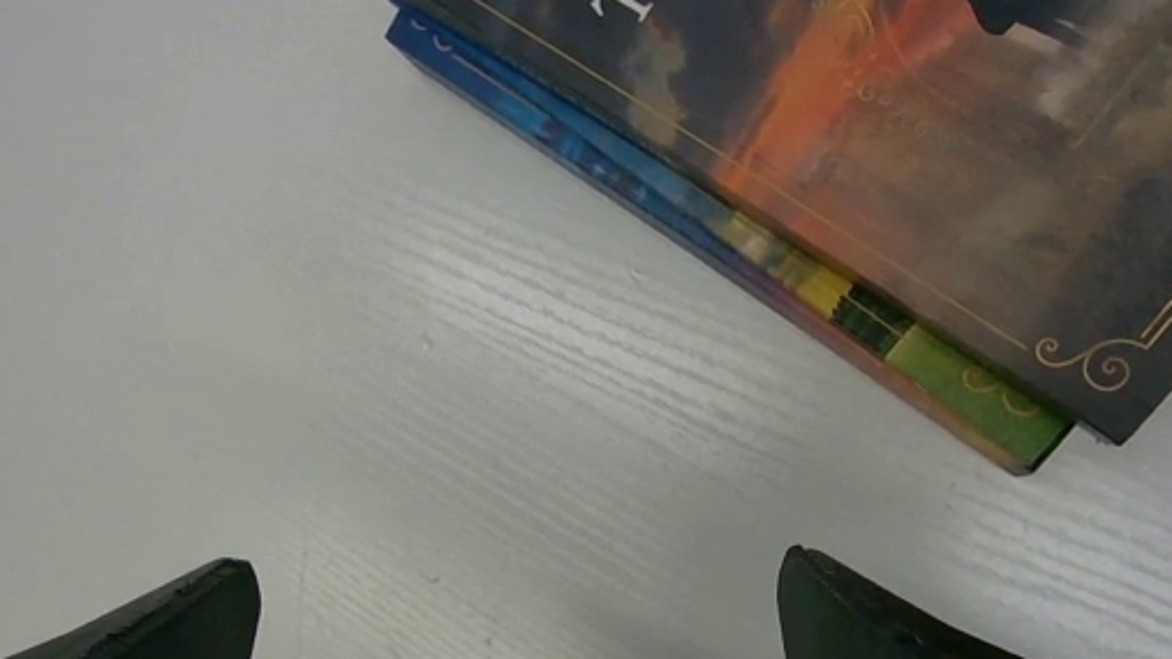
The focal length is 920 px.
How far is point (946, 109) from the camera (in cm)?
18.2
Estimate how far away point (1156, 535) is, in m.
0.22
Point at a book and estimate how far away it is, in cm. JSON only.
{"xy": [854, 322], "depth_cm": 20.9}
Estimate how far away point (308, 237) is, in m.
0.29
